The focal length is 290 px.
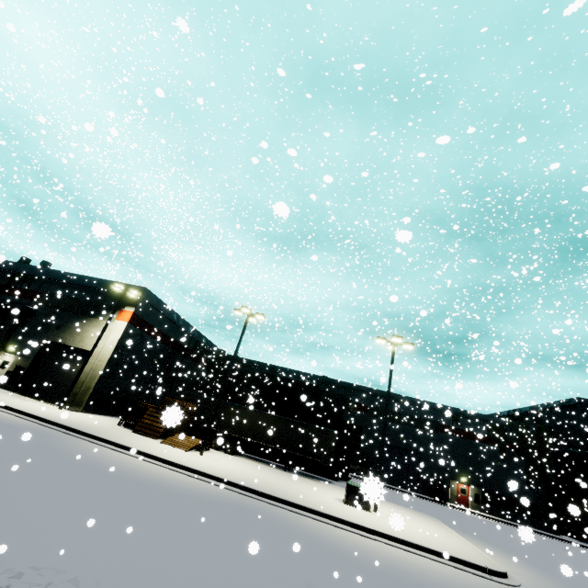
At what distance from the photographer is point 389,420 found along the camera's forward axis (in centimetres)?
3944

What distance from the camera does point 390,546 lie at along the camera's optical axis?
1150 cm

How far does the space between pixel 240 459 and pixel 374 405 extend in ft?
79.7

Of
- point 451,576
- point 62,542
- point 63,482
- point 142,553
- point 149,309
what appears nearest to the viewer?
point 62,542

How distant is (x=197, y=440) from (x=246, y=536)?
42.3ft

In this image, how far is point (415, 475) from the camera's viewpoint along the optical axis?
36.5 meters

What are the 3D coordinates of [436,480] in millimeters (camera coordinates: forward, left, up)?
(34250, -16643, -21674)

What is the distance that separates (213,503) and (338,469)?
2032cm

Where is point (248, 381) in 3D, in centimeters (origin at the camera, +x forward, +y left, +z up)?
(3550, 549, -1059)

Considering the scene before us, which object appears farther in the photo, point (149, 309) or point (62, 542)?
point (149, 309)

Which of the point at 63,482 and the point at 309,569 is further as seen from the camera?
the point at 63,482

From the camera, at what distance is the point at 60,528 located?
6086mm

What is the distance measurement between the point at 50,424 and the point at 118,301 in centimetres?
1075

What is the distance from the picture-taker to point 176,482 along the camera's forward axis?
11906 millimetres

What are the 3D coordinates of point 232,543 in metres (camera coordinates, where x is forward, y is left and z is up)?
(7.73, 1.61, -6.56)

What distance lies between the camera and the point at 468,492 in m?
34.9

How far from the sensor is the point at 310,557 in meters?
8.27

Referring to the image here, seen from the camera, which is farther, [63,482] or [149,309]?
[149,309]

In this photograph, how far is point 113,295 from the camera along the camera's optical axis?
88.6 feet

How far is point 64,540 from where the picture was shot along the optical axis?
5719 mm

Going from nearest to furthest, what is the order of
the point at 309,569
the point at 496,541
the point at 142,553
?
the point at 142,553
the point at 309,569
the point at 496,541

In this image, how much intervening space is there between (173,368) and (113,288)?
1142cm

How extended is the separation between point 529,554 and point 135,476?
23516 millimetres
